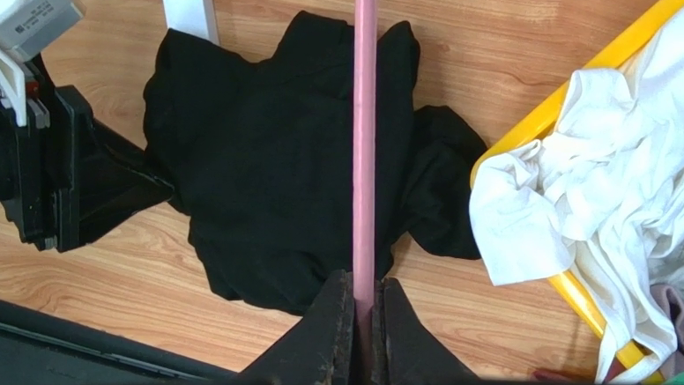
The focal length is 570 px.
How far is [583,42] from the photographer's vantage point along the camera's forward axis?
0.360 metres

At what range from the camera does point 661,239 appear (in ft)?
1.024

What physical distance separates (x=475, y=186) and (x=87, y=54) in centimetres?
32.0

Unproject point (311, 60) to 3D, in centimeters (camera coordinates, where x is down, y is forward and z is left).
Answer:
(-8.5, 37.2, 1.9)

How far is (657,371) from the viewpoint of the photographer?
0.962 feet

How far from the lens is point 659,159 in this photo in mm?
280

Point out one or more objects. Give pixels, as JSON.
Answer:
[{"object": "hanger", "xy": [366, 104]}]

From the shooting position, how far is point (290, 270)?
0.359m

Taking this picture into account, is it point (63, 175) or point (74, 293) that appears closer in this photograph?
point (63, 175)

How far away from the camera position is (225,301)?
42.8cm

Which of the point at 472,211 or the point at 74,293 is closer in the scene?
the point at 472,211

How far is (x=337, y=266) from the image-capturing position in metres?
0.353

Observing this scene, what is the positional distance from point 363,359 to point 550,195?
240 mm

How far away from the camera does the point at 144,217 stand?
443mm

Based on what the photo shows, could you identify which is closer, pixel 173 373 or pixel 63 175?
pixel 63 175

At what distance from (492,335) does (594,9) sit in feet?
0.730

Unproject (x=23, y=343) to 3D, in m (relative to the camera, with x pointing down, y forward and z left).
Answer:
(0.125, 0.472, 0.262)

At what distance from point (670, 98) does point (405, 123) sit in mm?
140
